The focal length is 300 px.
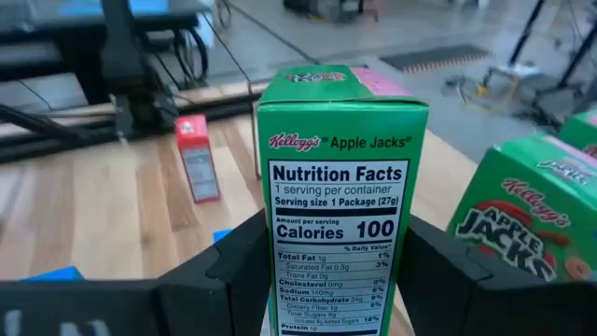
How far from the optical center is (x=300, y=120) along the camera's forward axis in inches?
2.96

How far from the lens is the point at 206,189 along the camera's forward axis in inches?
19.05

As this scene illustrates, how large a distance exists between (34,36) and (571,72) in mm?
3598

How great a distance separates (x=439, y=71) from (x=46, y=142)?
10.835 feet

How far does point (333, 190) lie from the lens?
83 mm

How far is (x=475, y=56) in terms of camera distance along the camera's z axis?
3444 millimetres

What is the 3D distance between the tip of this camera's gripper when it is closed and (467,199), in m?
0.132

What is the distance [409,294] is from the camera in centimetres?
8.4

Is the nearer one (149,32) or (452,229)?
(452,229)

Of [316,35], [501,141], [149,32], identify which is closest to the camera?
[149,32]

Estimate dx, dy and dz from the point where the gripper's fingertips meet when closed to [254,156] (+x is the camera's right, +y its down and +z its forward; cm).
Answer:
(-10.6, -4.5, 49.3)

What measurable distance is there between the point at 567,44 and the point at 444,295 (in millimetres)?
4520

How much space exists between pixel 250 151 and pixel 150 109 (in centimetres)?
23.2

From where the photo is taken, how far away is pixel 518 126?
7.819 feet

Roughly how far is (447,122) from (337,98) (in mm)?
2571

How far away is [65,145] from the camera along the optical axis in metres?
0.590

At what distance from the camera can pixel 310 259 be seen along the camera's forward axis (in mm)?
92

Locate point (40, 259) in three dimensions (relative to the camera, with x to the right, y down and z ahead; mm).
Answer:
(-358, 122, 409)

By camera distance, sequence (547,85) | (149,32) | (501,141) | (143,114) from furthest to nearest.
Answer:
(547,85) → (501,141) → (149,32) → (143,114)

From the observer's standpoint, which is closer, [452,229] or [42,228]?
[452,229]

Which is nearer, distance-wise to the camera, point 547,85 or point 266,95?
point 266,95

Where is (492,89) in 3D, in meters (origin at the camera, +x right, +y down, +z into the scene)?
(1.801, -0.766, 2.845)

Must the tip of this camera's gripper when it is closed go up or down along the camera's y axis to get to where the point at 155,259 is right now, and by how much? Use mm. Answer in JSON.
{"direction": "down", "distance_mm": 106}

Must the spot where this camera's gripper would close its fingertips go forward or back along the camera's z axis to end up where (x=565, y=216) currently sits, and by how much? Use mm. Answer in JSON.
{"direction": "forward", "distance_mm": 35}

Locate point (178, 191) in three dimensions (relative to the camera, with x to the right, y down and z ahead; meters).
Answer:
(-0.213, 0.038, 0.518)

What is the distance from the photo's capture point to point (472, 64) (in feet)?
10.684

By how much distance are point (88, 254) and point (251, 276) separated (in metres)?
0.456
